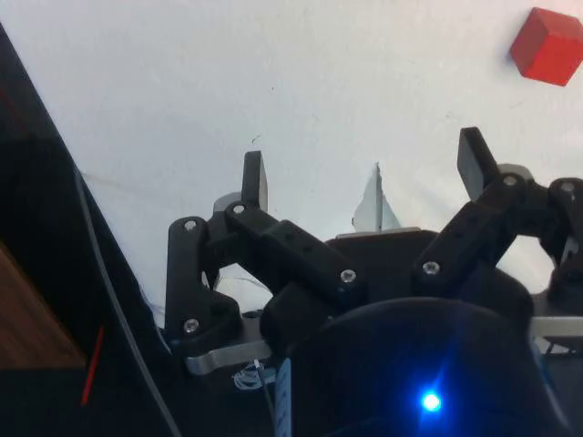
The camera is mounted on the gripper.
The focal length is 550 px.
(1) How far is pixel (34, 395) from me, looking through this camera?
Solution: It's 115.9 cm away.
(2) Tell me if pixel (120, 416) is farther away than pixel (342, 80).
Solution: Yes
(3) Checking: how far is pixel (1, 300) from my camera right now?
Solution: Roughly 98.6 cm.
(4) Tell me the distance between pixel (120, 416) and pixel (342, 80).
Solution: Approximately 85.6 cm.
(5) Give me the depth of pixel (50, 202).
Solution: Close to 123.6 cm.
